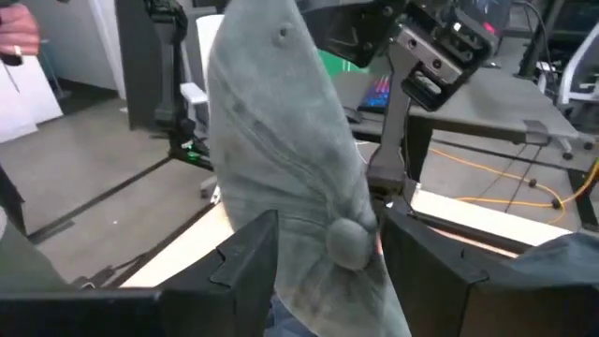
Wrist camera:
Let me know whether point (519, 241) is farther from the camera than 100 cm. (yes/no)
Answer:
no
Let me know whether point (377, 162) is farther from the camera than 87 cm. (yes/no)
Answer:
no
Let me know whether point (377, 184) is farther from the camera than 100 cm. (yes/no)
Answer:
no
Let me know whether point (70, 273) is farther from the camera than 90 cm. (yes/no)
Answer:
yes
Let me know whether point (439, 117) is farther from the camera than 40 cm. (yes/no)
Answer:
yes
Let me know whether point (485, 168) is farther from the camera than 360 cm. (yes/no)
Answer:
no
